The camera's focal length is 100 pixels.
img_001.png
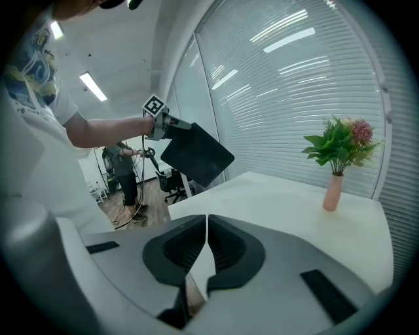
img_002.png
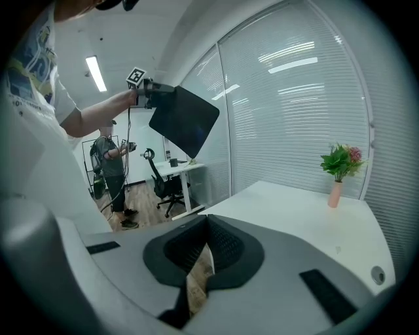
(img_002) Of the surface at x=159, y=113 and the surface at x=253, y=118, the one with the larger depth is the surface at x=253, y=118.
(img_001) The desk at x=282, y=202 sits 349 mm from the camera.
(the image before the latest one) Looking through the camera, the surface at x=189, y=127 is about 371 mm away.
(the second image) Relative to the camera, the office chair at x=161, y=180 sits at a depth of 1520 mm.
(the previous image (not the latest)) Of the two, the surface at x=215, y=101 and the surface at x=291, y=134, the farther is the surface at x=215, y=101.
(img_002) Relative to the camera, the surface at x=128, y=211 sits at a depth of 1514 mm.
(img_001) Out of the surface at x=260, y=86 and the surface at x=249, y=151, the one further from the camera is the surface at x=249, y=151.
